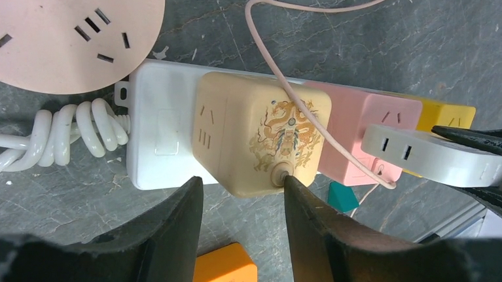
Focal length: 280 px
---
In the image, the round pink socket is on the left.
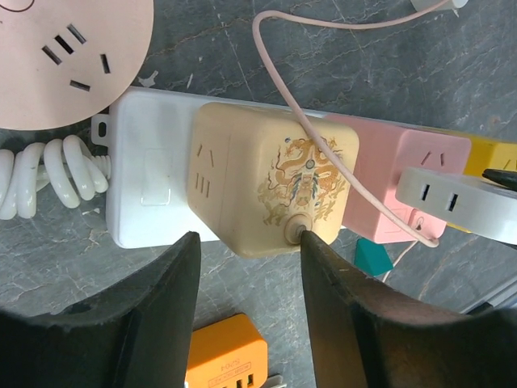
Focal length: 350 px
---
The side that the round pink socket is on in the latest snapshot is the left.
